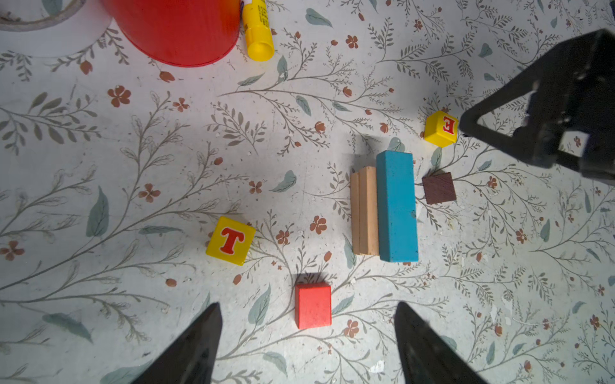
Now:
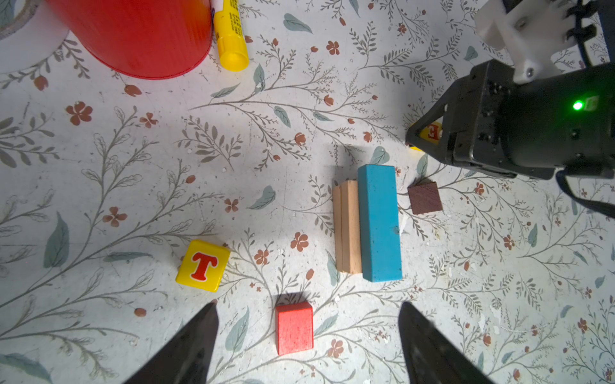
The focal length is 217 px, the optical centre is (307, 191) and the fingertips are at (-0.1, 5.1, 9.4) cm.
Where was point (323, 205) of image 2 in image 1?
[341, 191]
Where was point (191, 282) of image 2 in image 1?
[220, 254]
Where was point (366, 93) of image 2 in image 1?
[383, 85]
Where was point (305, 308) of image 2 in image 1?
[324, 286]
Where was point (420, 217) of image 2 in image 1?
[434, 207]
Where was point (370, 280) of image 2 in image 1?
[388, 261]
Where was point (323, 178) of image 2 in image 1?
[341, 165]
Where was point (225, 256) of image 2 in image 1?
[251, 233]
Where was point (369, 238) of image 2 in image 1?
[387, 221]
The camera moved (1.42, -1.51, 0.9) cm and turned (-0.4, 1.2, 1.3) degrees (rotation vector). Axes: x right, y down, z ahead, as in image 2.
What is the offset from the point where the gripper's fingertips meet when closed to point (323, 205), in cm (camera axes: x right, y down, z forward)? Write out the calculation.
Same point in image 1: (341, 191)
Lens distortion: small
With the camera's turn undone = (341, 191) rotated by (0.4, -1.2, -1.3) degrees = (336, 189)
Shift in y = 189 - 205 = -16 px
Pixels from centre = 189 - 191 = -2 px
Depth = (focal length · move down - pixels from centre · move ahead) / shift = (217 · (-1.51) - (-2) · 0.9) / (-16) = (-327.67 - (-1.8)) / (-16) = -325.87 / (-16) = 20.4 cm
Right of the camera = (x - centre x) · depth / focal length = (323 - 307) · 20.4 / 217 = 1.5 cm
Down from the camera = (y - centre y) · depth / focal length = (205 - 191) · 20.4 / 217 = 1.3 cm
From the fingertips = (right, down, depth) - fingertips = (1.5, 1.3, 20.4) - (-0.1, 5.1, 9.4) = (1.6, -3.8, 11.0) cm
Would closing now pinch that exact spot? no
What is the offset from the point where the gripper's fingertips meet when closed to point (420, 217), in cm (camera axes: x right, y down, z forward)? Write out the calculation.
Same point in image 1: (434, 207)
Lens distortion: small, but non-square pixels can throw off triangulation
Estimated depth ≈ 24.5 cm
Right of the camera ≈ 12.8 cm
Down from the camera ≈ 2.7 cm
From the fingertips = (right, down, depth) - fingertips = (12.8, 2.7, 24.5) - (-0.1, 5.1, 9.4) = (12.9, -2.4, 15.1) cm
Would closing now pinch that exact spot? no
